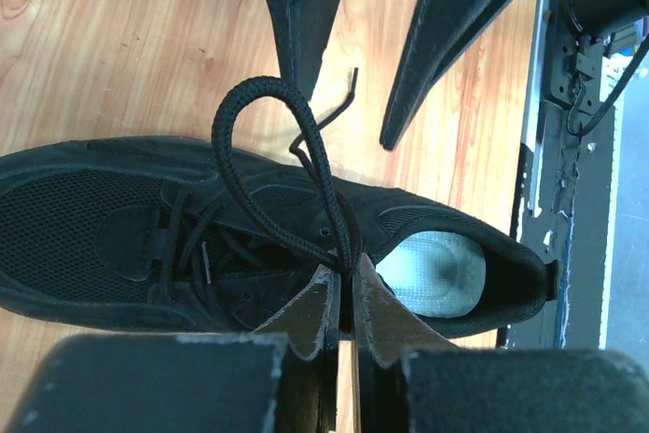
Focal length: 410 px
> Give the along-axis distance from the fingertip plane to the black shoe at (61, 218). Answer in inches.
The black shoe at (61, 218): 0.6 inches.
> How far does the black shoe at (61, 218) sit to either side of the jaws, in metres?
Should be 0.112 metres left.
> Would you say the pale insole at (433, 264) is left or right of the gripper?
Easy: right.
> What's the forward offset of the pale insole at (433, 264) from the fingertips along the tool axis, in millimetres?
I'd say 50 millimetres.
